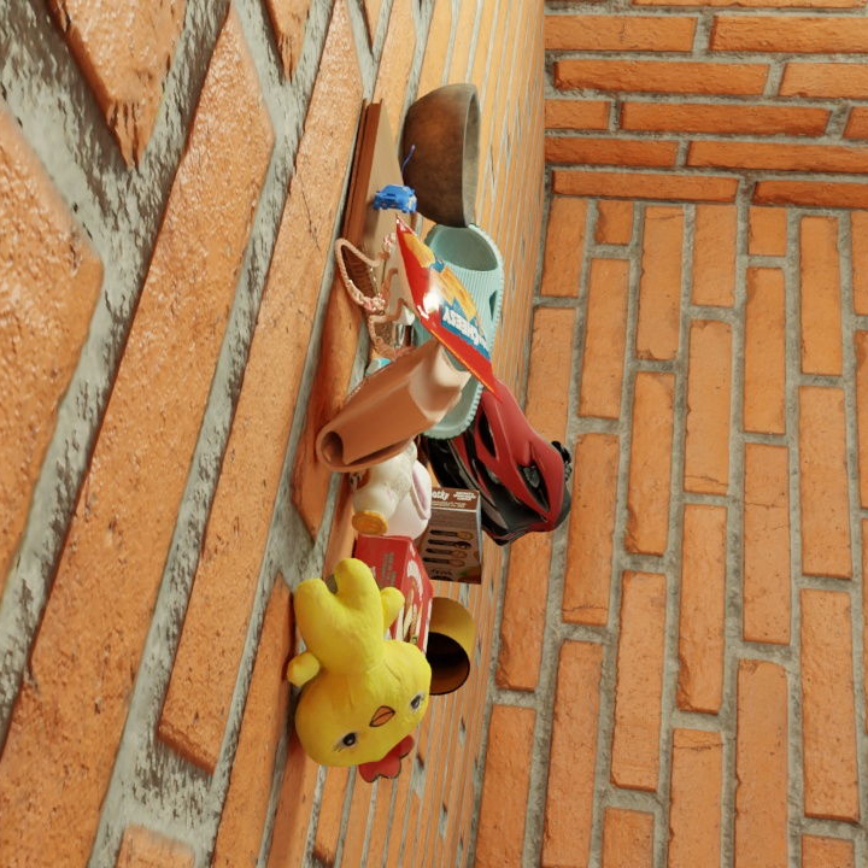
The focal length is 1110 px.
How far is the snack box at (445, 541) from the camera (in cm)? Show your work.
Opposite edges: (449, 487), (449, 581)
True size ≈ 12.2 cm
Size in the image = 581 − 487 = 94 px
Depth = focal length × true size ÷ size in the image = 1110 × 12.2 ÷ 94 = 144.1 cm
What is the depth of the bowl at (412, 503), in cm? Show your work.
Opposite edges: (423, 465), (390, 536)
True size ≈ 9.2 cm
Size in the image = √((423 − 390)² + (536 − 465)²) = 78 px
Depth = focal length × true size ÷ size in the image = 1110 × 9.2 ÷ 78 = 130.9 cm
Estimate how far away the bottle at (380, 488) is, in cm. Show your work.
Opposite edges: (403, 449), (384, 534)
True size ≈ 8.5 cm
Size in the image = √((403 − 384)² + (534 − 449)²) = 87 px
Depth = focal length × true size ÷ size in the image = 1110 × 8.5 ÷ 87 = 108.4 cm
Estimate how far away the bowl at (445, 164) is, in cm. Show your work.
Opposite edges: (445, 85), (445, 225)
True size ≈ 16.2 cm
Size in the image = 225 − 85 = 140 px
Depth = focal length × true size ÷ size in the image = 1110 × 16.2 ÷ 140 = 128.4 cm
